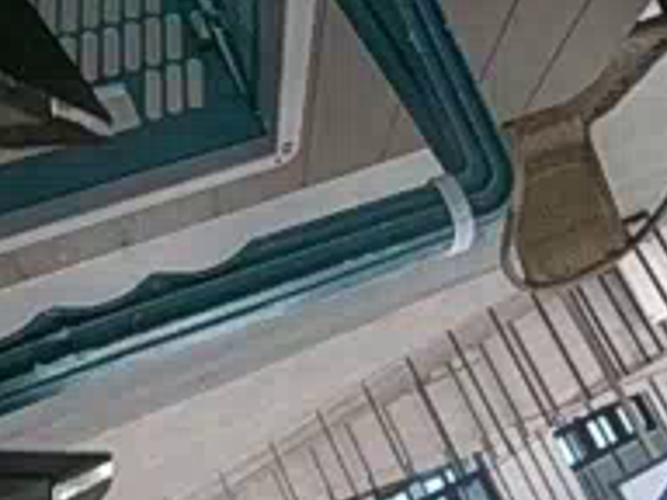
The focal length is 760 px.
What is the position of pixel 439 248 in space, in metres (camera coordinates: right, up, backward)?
(0.024, 0.000, -0.166)

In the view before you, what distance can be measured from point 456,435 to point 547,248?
357.5 cm

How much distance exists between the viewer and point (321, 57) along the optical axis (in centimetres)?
56.1

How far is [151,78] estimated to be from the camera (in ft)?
1.12

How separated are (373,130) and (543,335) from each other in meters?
4.78

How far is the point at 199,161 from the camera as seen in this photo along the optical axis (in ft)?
1.08

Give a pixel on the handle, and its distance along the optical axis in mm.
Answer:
(213,279), 150 mm

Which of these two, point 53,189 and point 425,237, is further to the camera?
point 53,189

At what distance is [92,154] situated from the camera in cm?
32.3

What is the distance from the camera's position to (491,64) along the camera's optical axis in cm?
66.5

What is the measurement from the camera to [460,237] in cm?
16.7

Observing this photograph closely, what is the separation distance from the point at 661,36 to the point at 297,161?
1.19 meters

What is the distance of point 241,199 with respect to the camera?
2.386ft

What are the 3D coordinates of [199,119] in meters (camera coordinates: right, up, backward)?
(-0.056, 0.055, -0.339)

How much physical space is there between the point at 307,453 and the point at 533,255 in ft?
11.94

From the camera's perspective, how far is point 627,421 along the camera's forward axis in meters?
6.50

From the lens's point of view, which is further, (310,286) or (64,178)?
(64,178)

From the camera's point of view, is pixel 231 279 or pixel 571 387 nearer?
pixel 231 279
